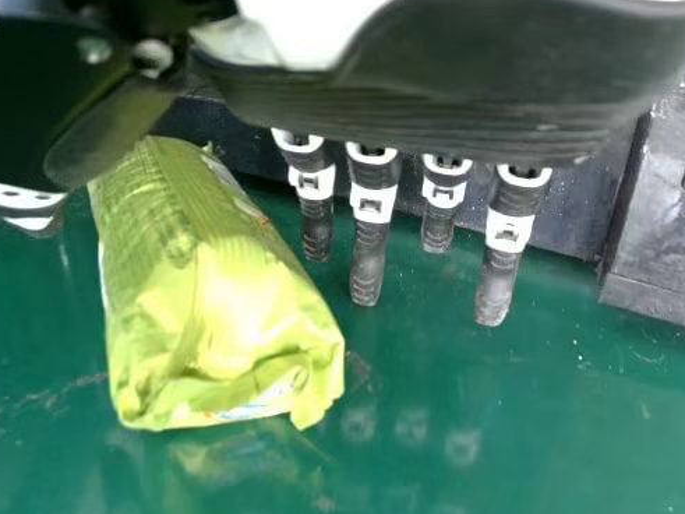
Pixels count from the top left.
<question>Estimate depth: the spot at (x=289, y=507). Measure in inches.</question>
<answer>~4.3 inches</answer>
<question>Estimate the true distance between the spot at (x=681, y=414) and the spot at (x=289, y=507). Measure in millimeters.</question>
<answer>~123 millimeters</answer>
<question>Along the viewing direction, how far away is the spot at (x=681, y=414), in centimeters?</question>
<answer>~13.4 centimeters</answer>
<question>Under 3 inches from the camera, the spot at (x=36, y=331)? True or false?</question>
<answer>False</answer>
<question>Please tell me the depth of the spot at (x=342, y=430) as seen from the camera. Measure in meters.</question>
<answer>~0.130 meters</answer>
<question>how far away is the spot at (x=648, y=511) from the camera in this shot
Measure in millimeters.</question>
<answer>~104 millimeters</answer>
